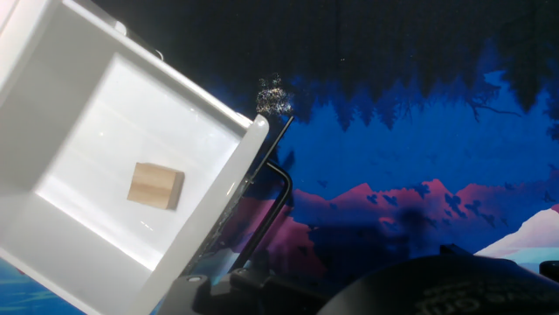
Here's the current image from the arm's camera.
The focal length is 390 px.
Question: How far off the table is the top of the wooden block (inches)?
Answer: Its top is 5.2 inches up.

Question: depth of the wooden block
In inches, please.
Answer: 11.8 inches or so.

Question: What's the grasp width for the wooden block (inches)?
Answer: Around 1.4 inches, I'd say.

